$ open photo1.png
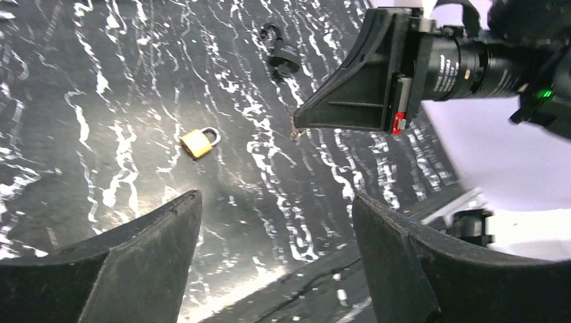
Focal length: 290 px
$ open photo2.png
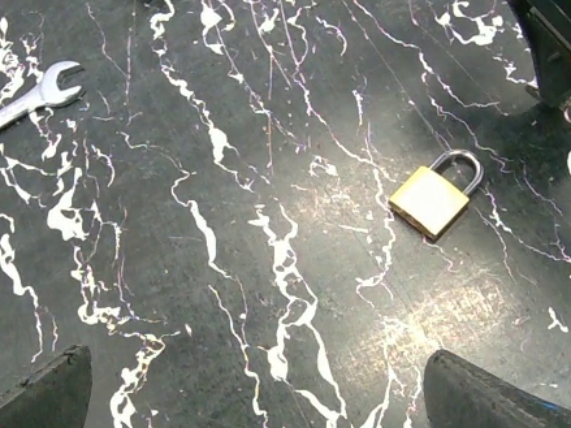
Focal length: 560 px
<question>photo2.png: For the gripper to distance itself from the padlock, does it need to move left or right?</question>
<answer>Left.</answer>
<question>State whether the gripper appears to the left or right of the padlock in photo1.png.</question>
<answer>Right.</answer>
